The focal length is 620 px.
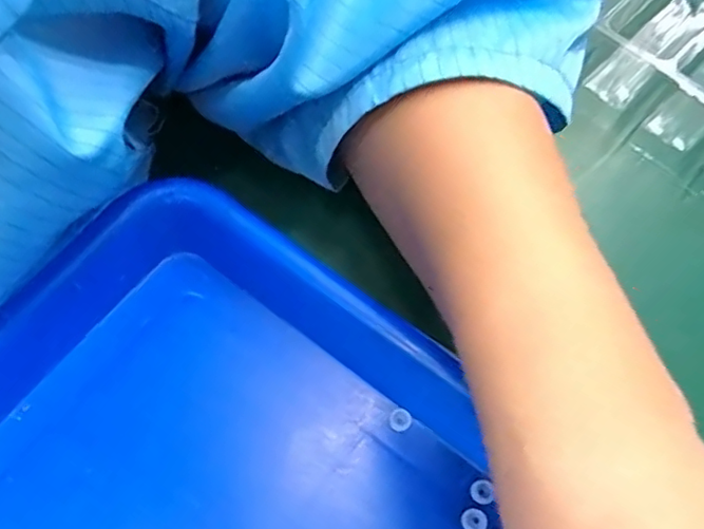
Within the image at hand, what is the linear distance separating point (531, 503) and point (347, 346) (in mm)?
102

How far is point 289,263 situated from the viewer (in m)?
0.221

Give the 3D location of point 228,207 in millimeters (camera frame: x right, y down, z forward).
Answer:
(-46, -21, 227)

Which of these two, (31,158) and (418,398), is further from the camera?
(418,398)

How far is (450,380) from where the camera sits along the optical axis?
0.677 ft

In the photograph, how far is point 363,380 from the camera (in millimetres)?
225

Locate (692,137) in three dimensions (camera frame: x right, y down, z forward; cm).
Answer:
(14.4, -5.4, 28.2)

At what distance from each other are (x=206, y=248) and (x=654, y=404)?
0.156 m

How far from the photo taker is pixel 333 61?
19.8cm

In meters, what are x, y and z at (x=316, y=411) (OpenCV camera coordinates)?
(-0.014, 0.054, 0.225)

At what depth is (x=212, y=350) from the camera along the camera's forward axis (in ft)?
0.760

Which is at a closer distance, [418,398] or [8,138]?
[8,138]

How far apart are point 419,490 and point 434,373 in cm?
4.2

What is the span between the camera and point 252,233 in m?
0.224

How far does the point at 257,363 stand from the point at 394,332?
2.18 inches

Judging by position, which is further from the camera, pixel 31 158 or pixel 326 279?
pixel 326 279

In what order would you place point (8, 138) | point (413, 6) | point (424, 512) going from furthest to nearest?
point (424, 512)
point (413, 6)
point (8, 138)

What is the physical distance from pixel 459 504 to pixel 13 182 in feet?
0.566

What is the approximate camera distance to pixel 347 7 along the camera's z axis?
7.72 inches

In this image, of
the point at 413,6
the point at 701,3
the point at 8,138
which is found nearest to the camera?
the point at 8,138

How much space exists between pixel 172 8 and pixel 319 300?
105 millimetres

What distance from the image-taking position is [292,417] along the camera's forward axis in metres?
0.225

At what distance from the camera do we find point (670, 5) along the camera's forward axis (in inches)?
13.45
